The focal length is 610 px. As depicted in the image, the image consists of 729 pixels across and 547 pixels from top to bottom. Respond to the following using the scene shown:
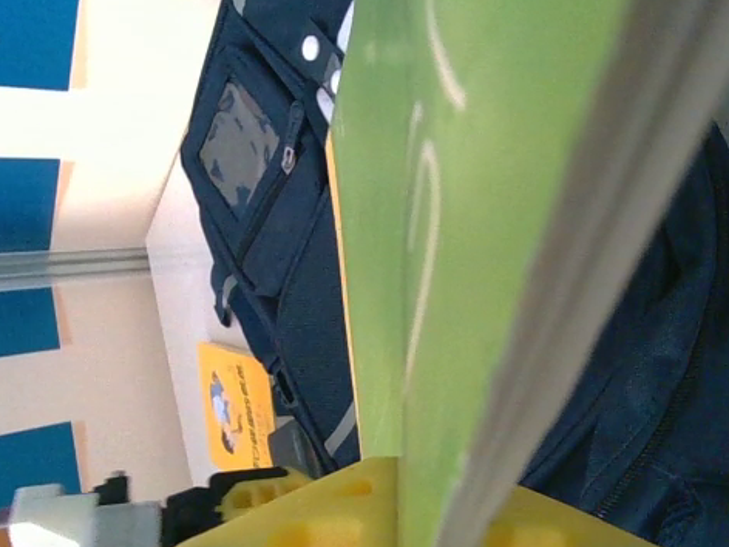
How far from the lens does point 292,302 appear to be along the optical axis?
1.212ft

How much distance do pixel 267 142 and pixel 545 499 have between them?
354 millimetres

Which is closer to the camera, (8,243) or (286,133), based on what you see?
(286,133)

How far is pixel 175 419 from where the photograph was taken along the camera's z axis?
3.091 feet

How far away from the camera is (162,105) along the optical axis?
2.265 ft

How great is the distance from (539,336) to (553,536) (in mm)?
33

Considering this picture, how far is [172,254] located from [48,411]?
0.286 m

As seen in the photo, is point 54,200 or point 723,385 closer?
point 723,385

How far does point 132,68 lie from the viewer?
0.625m

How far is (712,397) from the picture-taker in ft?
0.599

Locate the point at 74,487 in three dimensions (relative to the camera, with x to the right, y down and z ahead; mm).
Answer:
(-392, 290, 849)

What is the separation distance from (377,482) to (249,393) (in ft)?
1.717

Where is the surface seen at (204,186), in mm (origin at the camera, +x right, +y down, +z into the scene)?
(-122, -67, 473)

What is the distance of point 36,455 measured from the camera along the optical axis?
0.848m

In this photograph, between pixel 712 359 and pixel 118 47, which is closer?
pixel 712 359

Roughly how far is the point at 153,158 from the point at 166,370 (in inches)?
13.90

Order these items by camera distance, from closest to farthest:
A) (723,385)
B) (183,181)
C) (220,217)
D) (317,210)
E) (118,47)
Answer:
(723,385) → (317,210) → (220,217) → (118,47) → (183,181)

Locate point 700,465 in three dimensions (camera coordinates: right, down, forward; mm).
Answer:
(106, 61, 184)

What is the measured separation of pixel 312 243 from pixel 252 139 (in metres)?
0.106

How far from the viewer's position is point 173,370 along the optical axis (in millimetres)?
881

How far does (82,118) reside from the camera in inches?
26.61

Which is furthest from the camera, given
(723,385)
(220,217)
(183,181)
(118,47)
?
(183,181)

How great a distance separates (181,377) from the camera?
2.796 feet
